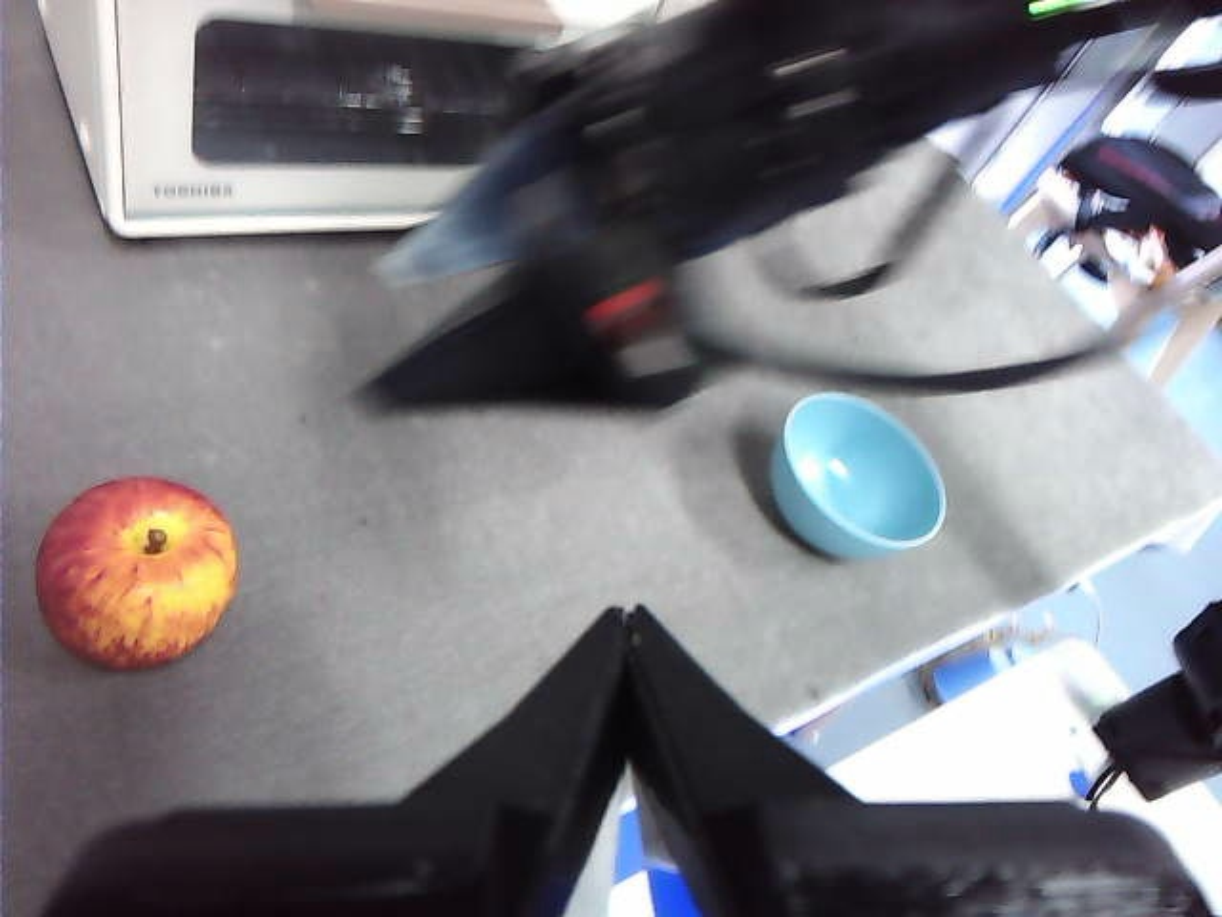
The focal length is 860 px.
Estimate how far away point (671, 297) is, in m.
0.220
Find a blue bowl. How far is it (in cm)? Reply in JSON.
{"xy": [860, 491], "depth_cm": 61.2}
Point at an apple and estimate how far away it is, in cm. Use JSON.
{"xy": [138, 558], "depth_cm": 34.1}
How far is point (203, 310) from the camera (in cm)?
49.8
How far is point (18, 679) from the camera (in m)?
0.360
